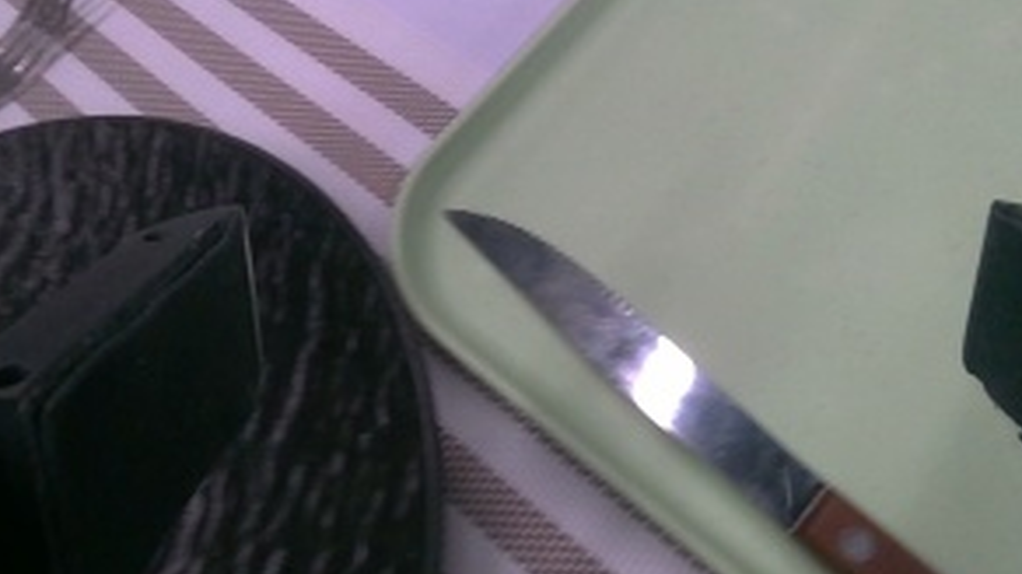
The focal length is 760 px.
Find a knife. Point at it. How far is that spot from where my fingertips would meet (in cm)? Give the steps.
Where the fingertips would meet: at (602, 232), depth ≈ 11.2 cm
Knife: at (631, 355), depth ≈ 17.1 cm
Forward = object depth − fingertip depth = 17.1 − 11.2 = 5.9 cm
Right of the fingertips ≈ 1.2 cm
Down from the fingertips ≈ 3.1 cm
Distance = √(forward² + right² + down²) = √(5.9² + 1.2² + 3.1²) = 6.8 cm
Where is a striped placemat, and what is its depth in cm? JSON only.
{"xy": [239, 47], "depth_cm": 23.6}
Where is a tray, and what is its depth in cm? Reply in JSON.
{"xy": [932, 19], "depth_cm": 20.4}
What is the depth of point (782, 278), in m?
0.176
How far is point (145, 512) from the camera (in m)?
0.070
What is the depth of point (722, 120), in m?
0.197
